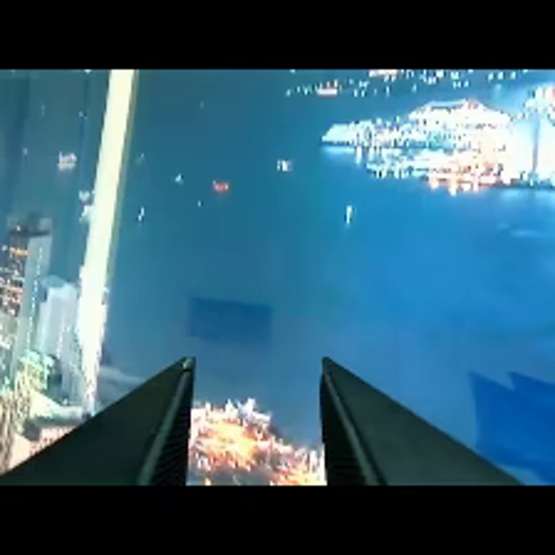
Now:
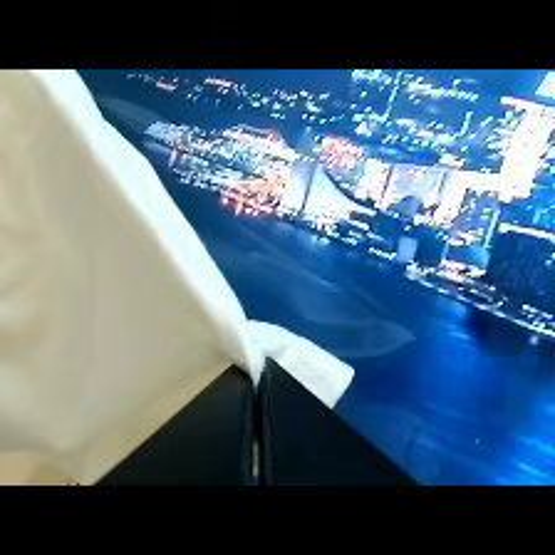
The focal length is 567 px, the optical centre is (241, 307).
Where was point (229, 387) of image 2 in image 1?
on the gripper
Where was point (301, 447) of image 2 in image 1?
on the gripper
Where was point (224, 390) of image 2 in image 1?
on the gripper
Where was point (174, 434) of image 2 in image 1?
on the gripper
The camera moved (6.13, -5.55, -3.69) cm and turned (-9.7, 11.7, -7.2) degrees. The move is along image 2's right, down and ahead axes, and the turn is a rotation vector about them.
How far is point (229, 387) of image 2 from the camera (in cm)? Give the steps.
In image 1: it moves with the camera, so can't triangulate
Depth: about 13.7 cm
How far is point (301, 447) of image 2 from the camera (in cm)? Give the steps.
In image 1: it moves with the camera, so can't triangulate
Depth: about 10.3 cm
